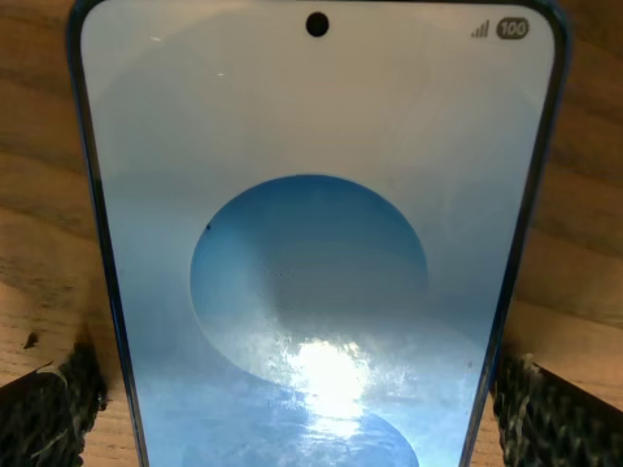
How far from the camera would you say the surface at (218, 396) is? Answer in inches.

Approx. 3.4 inches

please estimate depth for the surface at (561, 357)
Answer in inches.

Approx. 3.8 inches

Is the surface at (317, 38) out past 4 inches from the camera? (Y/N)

N

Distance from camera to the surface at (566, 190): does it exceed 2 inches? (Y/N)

Y

